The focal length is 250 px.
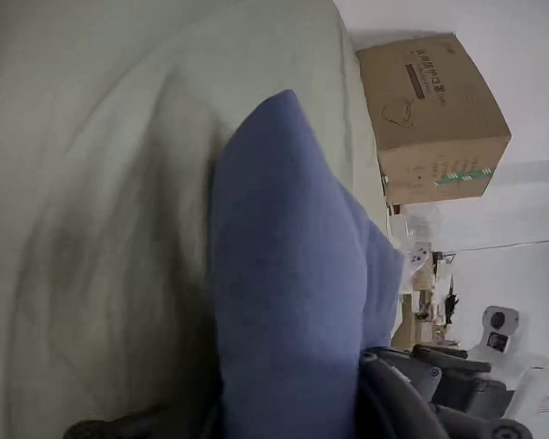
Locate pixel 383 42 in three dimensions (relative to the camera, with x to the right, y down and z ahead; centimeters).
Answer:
(46.9, -83.3, 87.5)

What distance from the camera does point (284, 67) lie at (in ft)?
0.574

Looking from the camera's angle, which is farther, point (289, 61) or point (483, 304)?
point (483, 304)

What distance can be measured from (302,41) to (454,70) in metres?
0.896

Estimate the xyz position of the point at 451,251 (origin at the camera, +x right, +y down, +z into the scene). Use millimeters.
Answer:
(2299, 375, 2632)

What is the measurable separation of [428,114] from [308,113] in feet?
2.468

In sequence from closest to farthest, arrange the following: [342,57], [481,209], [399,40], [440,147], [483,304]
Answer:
[342,57] < [440,147] < [399,40] < [481,209] < [483,304]

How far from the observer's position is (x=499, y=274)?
2108 mm

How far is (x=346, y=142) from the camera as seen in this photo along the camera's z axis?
1.038 feet

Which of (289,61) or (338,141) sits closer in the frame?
(289,61)

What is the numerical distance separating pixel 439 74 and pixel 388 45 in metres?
0.307

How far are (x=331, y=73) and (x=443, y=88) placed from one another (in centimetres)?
70.7

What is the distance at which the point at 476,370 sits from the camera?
10.9 cm

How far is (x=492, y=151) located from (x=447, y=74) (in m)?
0.349

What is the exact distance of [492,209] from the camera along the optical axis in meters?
1.743

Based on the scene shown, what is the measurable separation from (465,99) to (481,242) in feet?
8.577

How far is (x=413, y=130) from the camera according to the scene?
71.1 cm

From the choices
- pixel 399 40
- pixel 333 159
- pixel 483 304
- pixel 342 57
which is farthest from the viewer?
pixel 483 304

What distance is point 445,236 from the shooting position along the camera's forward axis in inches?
93.32

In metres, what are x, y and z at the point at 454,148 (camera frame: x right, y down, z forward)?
(0.592, -0.258, 0.657)

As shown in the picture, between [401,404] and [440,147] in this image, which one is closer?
[401,404]

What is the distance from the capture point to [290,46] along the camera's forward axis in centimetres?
19.3

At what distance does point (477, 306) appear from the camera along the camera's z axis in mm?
2151
